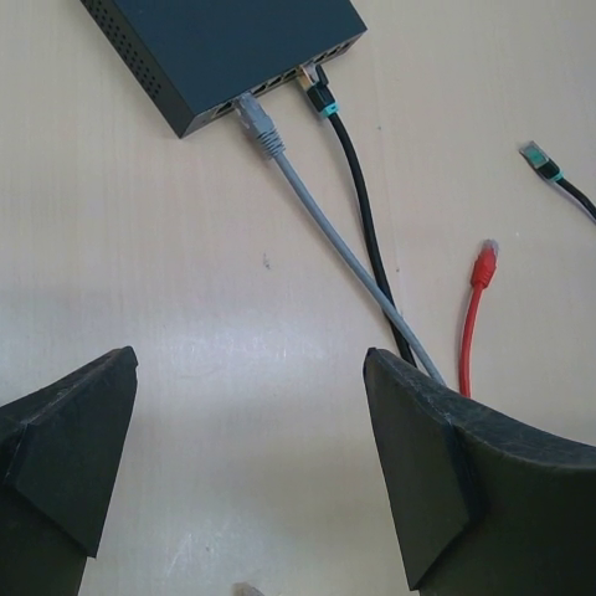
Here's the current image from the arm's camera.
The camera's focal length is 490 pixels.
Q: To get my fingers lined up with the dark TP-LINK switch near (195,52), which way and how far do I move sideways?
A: 0.032 m left.
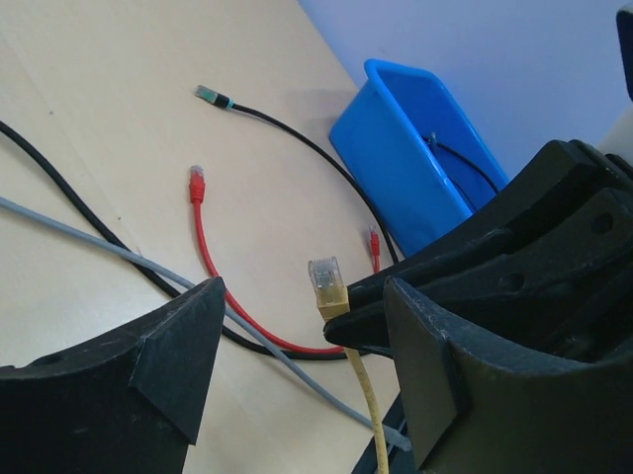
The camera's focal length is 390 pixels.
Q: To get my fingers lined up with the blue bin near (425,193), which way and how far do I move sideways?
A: 0.149 m right.
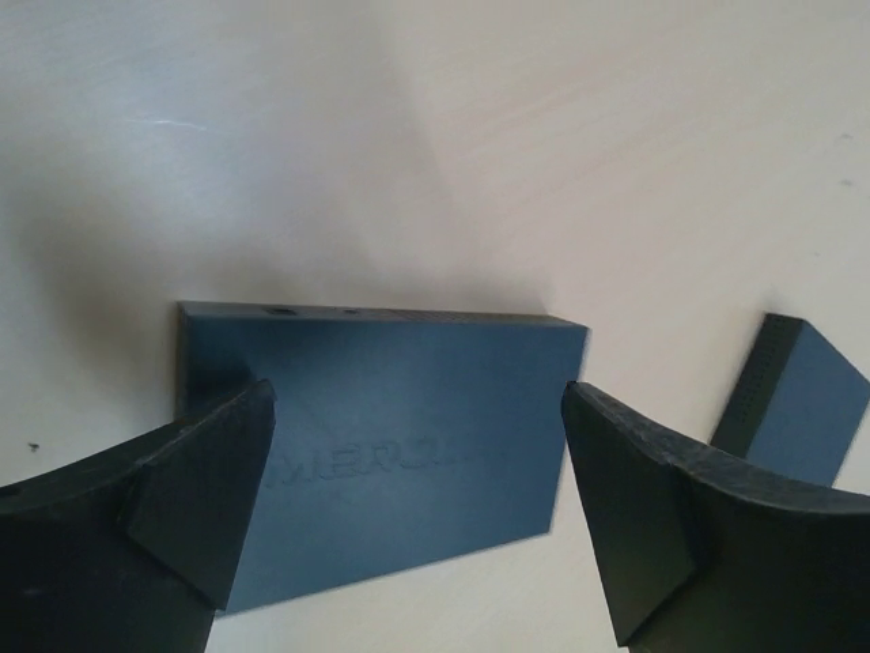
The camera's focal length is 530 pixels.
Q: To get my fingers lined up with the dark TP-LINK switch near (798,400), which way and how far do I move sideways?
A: 0.237 m right.
